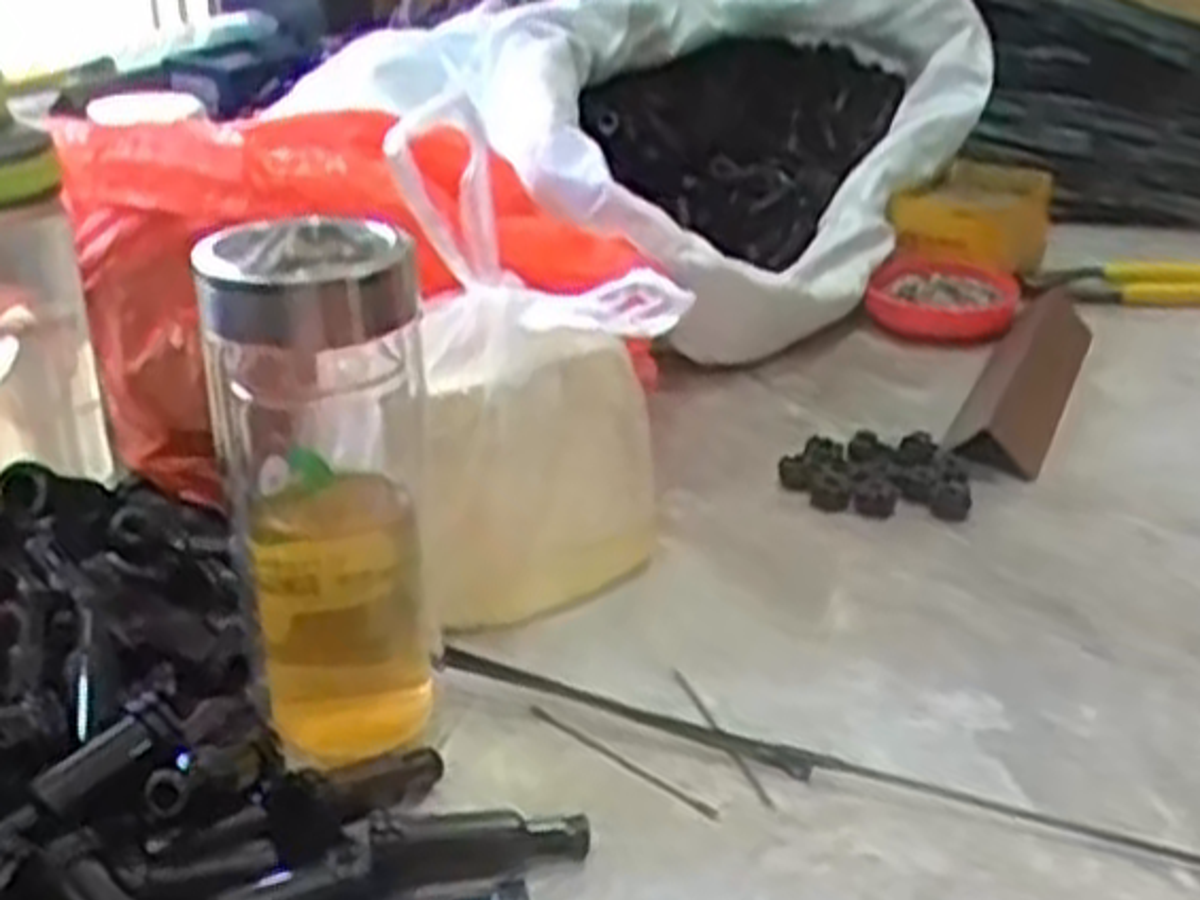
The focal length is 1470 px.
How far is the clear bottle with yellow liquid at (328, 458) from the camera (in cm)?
47.4
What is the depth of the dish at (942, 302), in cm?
92.2
